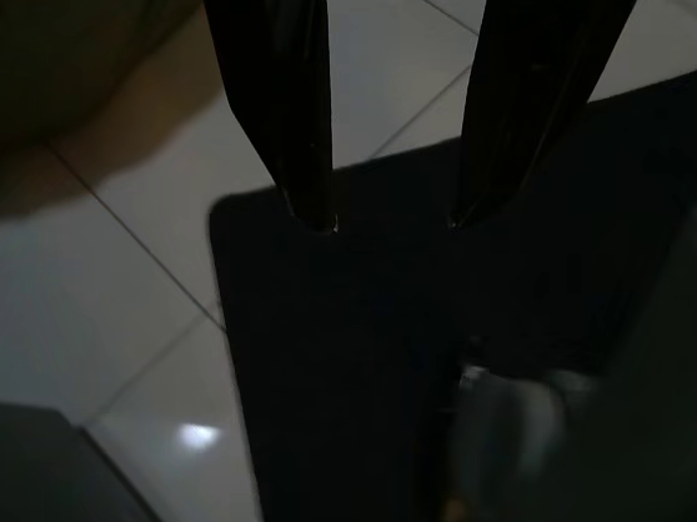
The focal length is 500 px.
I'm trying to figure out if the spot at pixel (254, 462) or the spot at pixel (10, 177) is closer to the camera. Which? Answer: the spot at pixel (254, 462)
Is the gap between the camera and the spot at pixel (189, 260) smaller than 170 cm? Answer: yes
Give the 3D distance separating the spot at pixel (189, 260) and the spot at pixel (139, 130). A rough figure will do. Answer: 25 cm
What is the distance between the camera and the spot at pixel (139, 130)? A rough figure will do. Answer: 84 cm
